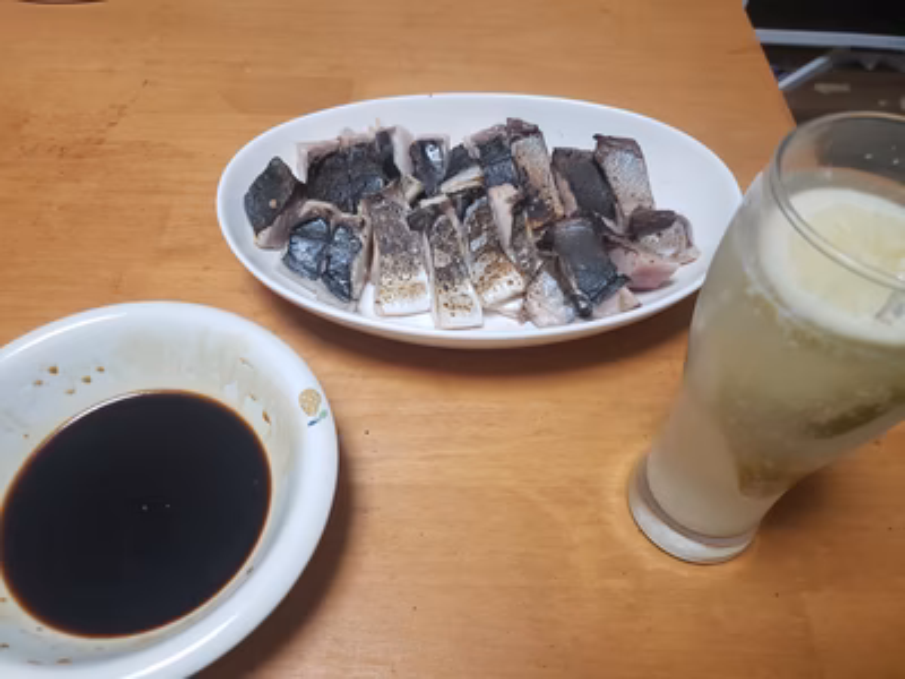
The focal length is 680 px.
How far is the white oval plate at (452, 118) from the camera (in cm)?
35.1
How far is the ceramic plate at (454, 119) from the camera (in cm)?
35.1
